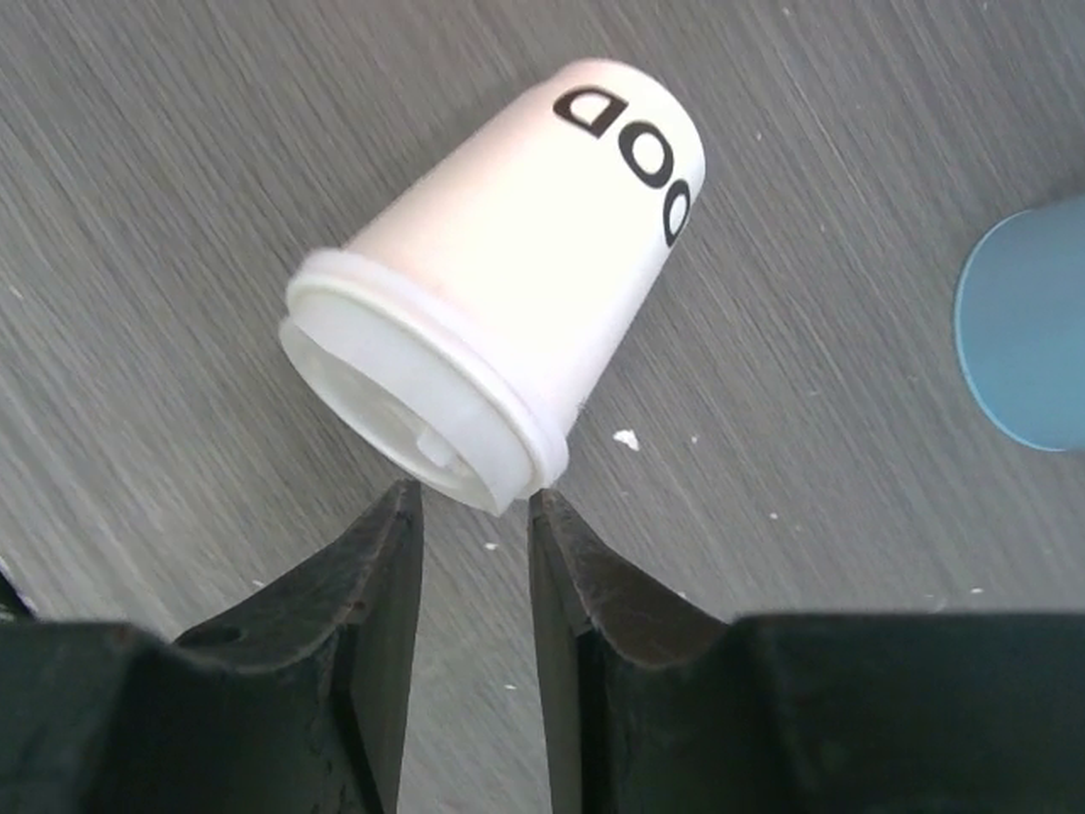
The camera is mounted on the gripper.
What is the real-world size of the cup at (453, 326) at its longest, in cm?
12.8 cm
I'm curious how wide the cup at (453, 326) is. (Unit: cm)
6.9 cm
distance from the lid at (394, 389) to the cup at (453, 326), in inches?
0.8 in
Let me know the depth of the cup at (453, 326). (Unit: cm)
16.3 cm
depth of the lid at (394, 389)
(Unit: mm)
167 mm
